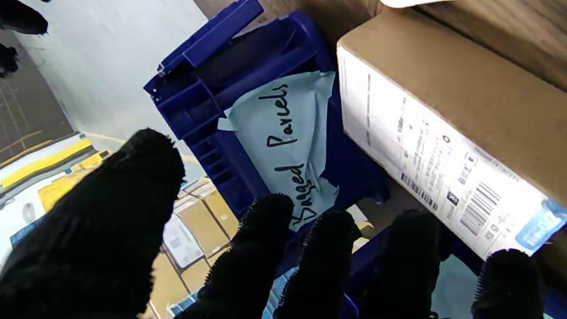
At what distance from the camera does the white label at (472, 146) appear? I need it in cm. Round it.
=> 15
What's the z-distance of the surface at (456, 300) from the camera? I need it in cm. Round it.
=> 24
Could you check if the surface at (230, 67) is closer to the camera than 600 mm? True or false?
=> True
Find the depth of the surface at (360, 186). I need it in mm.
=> 331
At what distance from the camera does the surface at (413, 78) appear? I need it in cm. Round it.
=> 17
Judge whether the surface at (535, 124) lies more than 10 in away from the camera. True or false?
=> False
